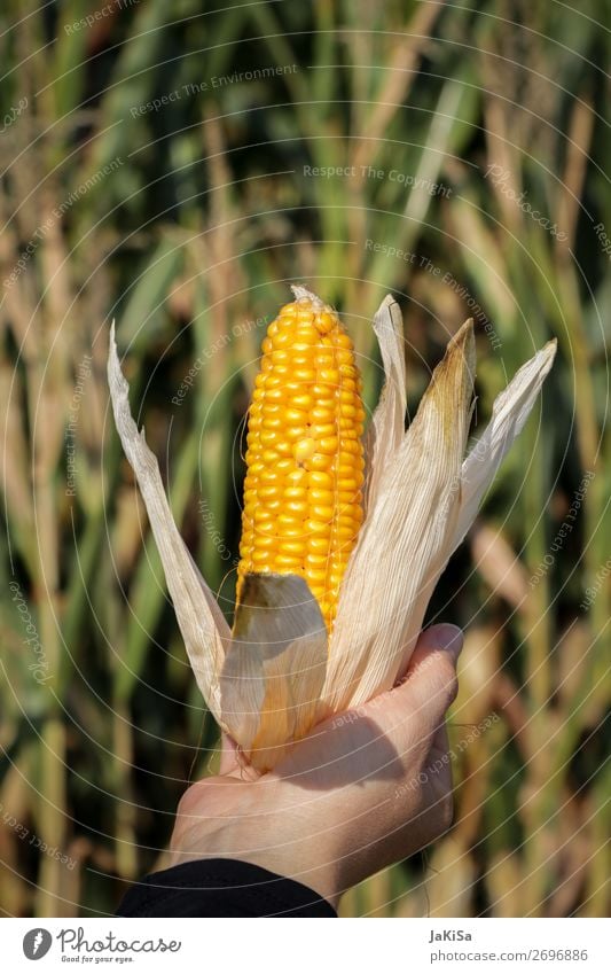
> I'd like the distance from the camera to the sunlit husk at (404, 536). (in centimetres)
roughly 57.9 cm
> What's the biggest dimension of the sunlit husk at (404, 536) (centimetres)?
roughly 15.4 cm
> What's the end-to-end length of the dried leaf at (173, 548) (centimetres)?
roughly 15.6 cm
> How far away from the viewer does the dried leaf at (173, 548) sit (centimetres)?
roughly 57.4 cm
